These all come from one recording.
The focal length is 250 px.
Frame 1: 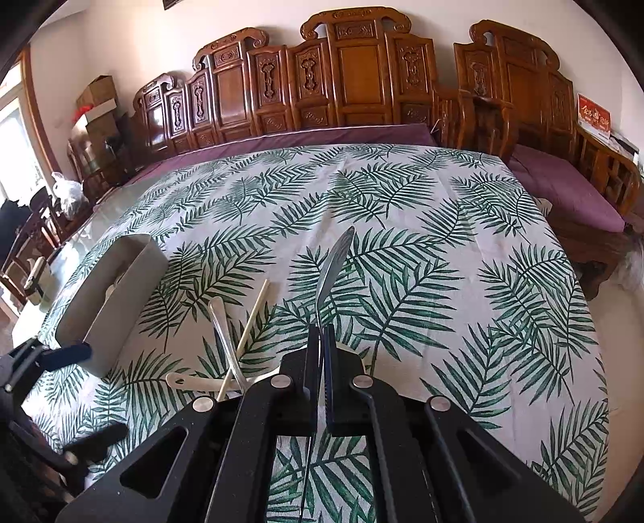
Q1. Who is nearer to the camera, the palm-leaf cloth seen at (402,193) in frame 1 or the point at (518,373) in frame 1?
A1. the point at (518,373) in frame 1

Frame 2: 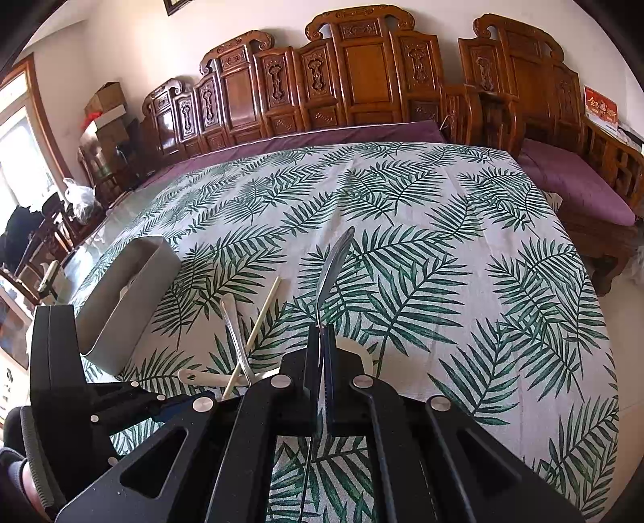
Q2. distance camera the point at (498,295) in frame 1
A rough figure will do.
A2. 0.20 m

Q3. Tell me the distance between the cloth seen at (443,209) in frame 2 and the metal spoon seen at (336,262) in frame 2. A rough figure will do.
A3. 0.23 m

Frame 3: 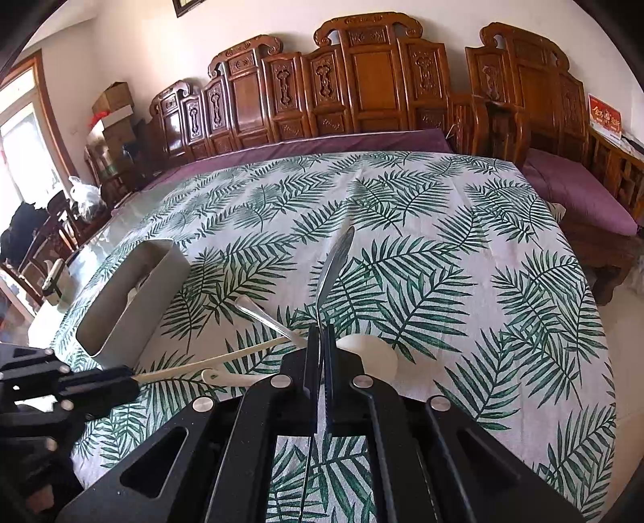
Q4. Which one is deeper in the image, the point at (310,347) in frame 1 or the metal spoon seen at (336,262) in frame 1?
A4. the metal spoon seen at (336,262) in frame 1

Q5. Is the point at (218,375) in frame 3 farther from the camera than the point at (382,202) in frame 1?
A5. no

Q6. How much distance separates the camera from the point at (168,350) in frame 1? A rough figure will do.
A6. 0.22 m

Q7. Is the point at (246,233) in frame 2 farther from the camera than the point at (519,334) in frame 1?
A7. yes

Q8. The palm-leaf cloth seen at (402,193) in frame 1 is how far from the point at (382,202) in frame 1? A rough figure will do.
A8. 0.04 m

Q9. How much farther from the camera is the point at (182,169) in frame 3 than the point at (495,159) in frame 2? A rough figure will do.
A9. 0.97 m

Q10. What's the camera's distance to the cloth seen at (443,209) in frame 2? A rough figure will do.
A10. 0.30 m

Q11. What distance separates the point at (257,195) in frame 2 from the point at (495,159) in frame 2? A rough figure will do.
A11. 0.48 m

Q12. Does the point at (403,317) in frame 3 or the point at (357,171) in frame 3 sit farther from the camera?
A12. the point at (357,171) in frame 3

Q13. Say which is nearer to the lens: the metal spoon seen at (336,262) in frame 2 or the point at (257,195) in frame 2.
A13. the metal spoon seen at (336,262) in frame 2

